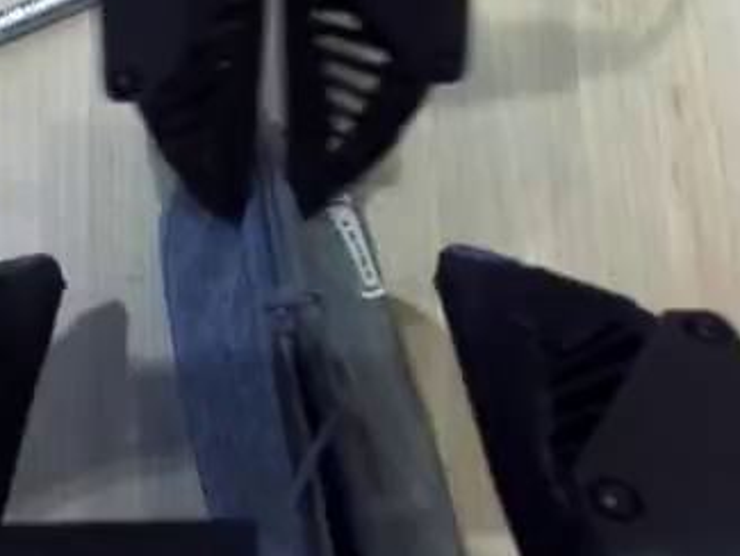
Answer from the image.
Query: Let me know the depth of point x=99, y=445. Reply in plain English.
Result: The camera depth at point x=99, y=445 is 0.306m.
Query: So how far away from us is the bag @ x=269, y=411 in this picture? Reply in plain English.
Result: From the viewpoint of this photo, the bag @ x=269, y=411 is 0.229m away.
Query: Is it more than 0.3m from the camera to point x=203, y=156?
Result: no
